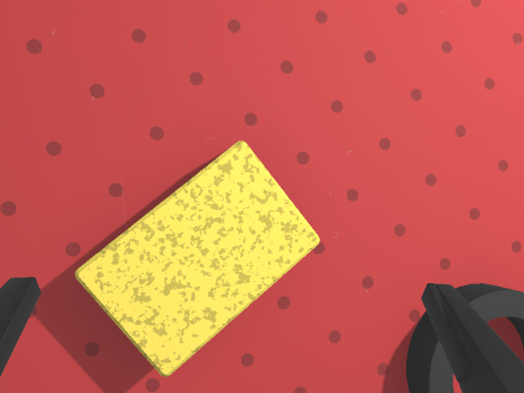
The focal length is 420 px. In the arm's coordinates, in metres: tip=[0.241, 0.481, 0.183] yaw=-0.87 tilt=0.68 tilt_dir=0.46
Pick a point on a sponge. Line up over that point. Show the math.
Sponge: pixel (198, 258)
Going straight down, the gripper lands at: (195, 247)
Gap right in the picture ~ 0.003 m
Gap up in the picture ~ -0.006 m
Picture right, in the arm's axes = (cos(yaw), sin(yaw)) = (cos(-0.87), sin(-0.87)) = (0.645, -0.764)
Picture up, in the arm's axes = (-sin(yaw), cos(yaw)) = (0.764, 0.645)
Move = gap right * picture right + gap up * picture up = 0.003 * (0.645, -0.764) + (-0.006) * (0.764, 0.645) = (-0.003, -0.006) m
Target = tip + move = (0.241, 0.481) + (-0.003, -0.006) = (0.238, 0.475) m
Length of the move = sqrt((-0.003)**2 + (-0.006)**2) = 0.007 m
Already lined up (within 0.02 m)? 0.007 < 0.02, so yes
